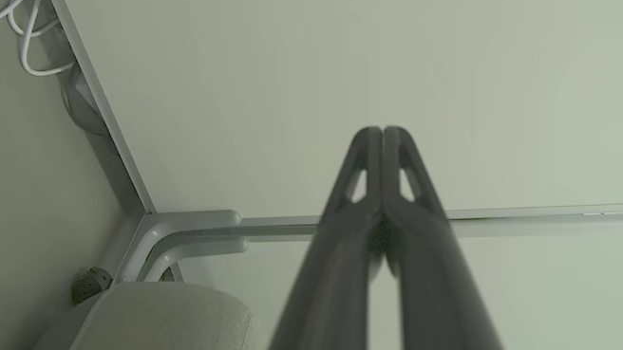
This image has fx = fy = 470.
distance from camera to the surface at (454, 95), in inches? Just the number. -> 29.2
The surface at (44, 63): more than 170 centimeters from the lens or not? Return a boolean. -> false
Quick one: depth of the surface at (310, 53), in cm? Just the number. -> 72.8
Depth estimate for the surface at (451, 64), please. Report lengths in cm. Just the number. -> 70.4
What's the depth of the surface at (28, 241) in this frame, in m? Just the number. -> 0.793
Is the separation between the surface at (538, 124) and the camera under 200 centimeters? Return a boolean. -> true
